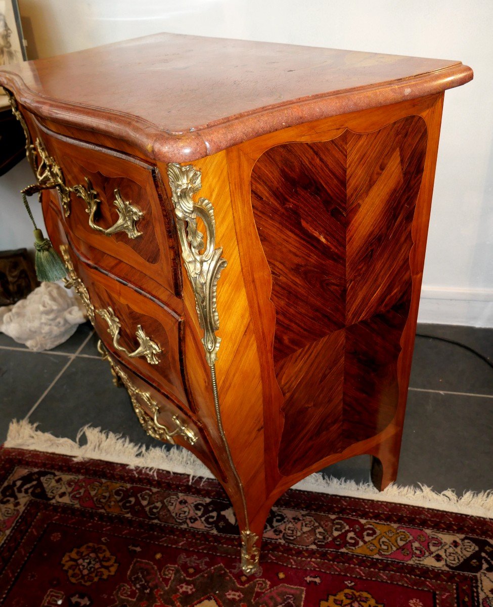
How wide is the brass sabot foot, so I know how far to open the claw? 0.03 metres
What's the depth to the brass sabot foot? 1.56 metres
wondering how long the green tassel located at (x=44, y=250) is 0.19 metres
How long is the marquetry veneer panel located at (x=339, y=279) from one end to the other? 0.50 metres
